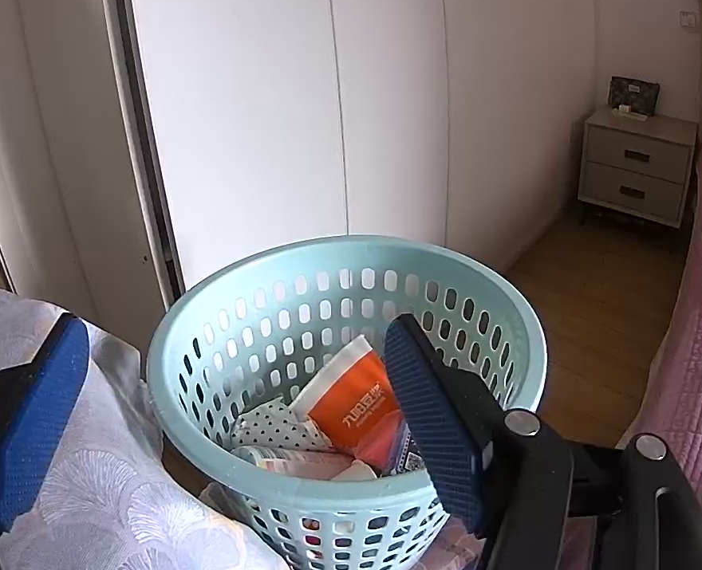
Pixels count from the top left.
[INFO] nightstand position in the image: (637, 167)
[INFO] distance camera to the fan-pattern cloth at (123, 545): 18.3 centimetres.
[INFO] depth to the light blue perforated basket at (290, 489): 22.3 centimetres.
